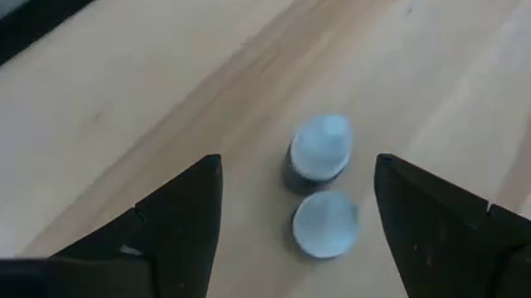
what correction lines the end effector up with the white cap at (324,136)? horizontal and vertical 0.5 cm to the right / 0.9 cm up
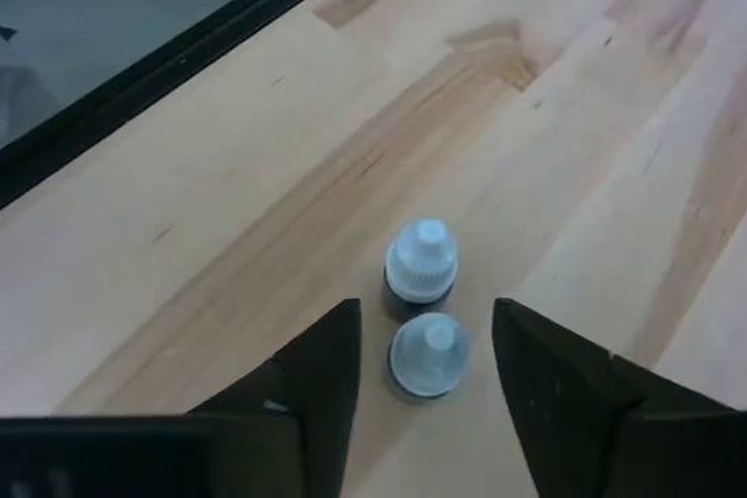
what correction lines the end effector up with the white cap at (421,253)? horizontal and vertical 0.4 cm to the left / 1.9 cm up
